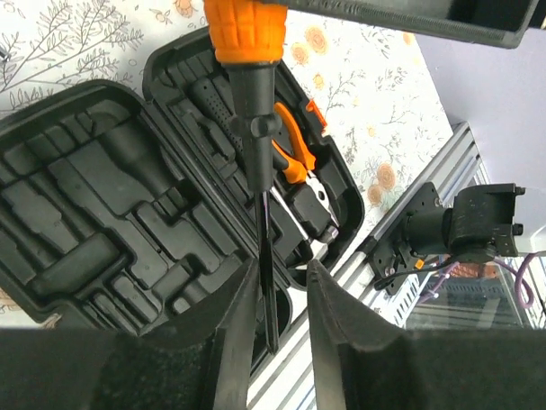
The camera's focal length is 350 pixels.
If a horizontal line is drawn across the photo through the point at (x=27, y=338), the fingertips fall above it.
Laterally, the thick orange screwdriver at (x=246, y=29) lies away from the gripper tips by 0.008 m left.
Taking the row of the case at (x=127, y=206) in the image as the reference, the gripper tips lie below it.
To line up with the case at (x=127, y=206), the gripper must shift left.
